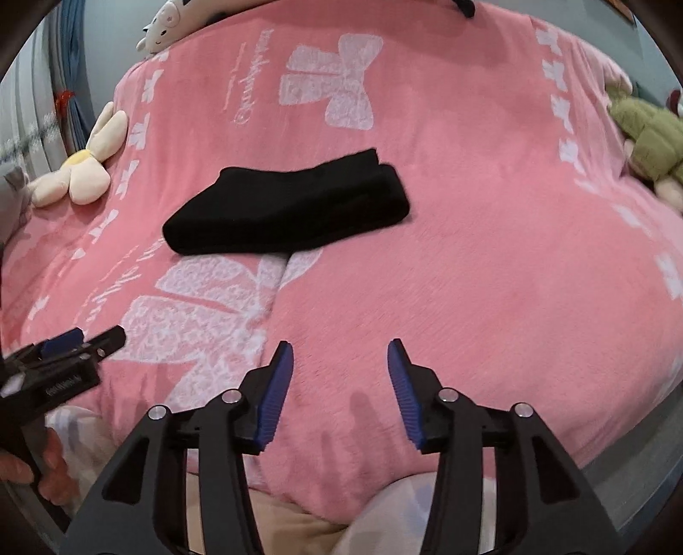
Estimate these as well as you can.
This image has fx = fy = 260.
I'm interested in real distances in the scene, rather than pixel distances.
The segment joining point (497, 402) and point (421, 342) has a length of 7.0 cm.
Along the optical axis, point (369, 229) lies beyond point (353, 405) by 13.4 cm.
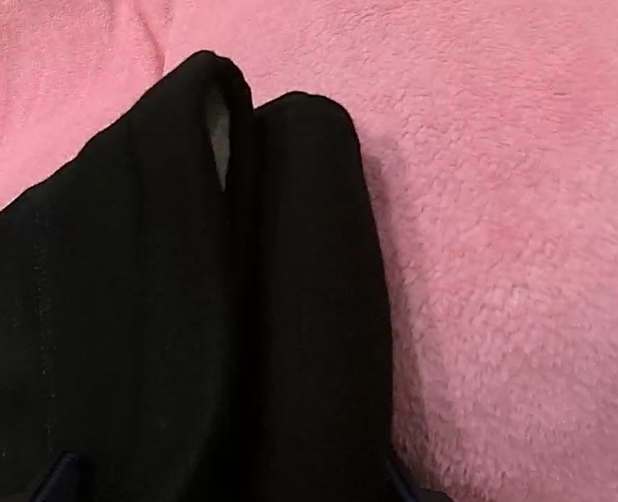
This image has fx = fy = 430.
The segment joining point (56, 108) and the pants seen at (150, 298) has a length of 39.2 cm.
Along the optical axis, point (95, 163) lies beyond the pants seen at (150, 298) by 2.2 cm.
